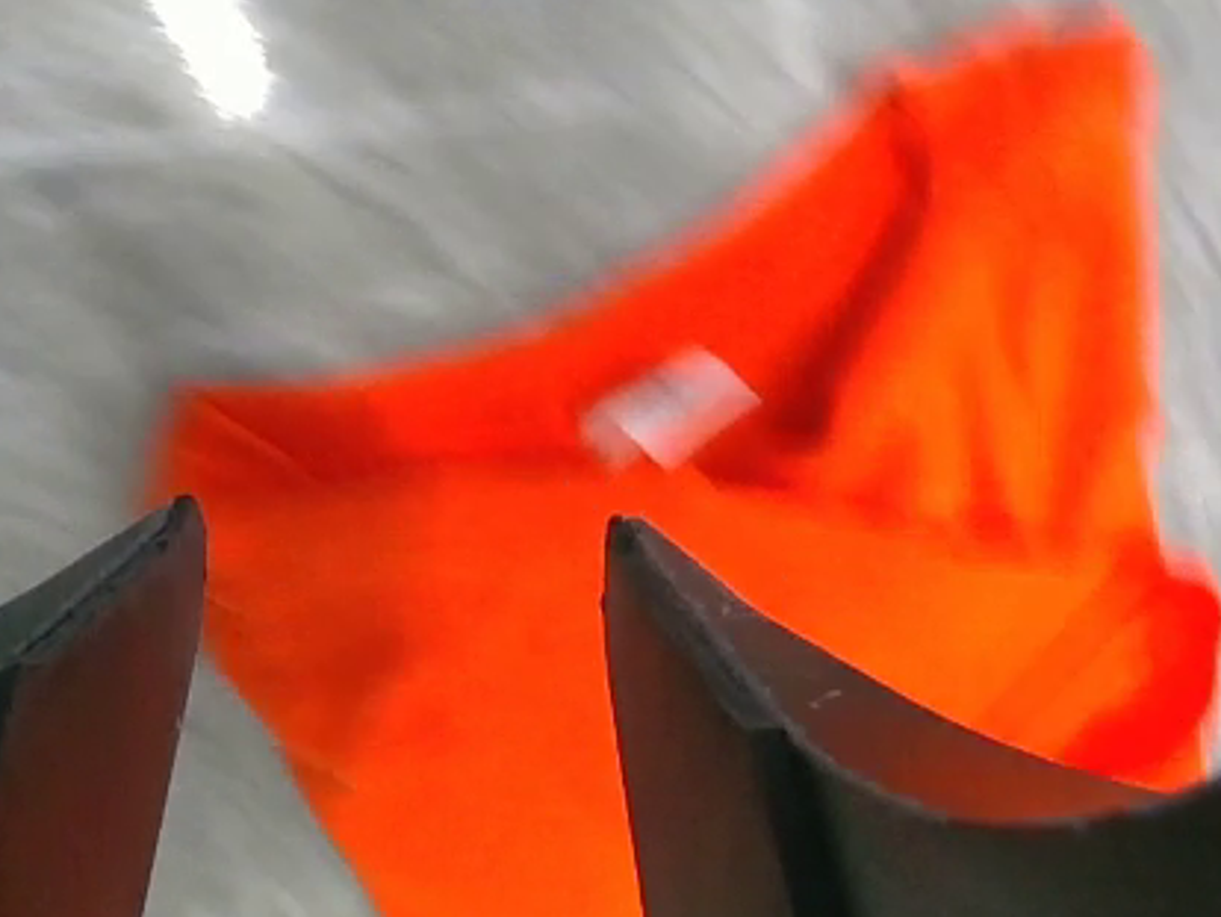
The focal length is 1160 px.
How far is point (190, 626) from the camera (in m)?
0.143
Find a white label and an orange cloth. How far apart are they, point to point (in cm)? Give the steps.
White label: pixel (691, 399), depth ≈ 25.0 cm
Orange cloth: pixel (927, 296), depth ≈ 25.7 cm
Offset across the image ≈ 5.9 cm
Depth offset = 25.7 - 25.0 = 0.7 cm
Total distance = √(offset across the image² + depth offset²) = √(5.9² + 0.7²) = 5.9 cm
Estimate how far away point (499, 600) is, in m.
0.250
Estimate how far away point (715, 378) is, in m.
0.252
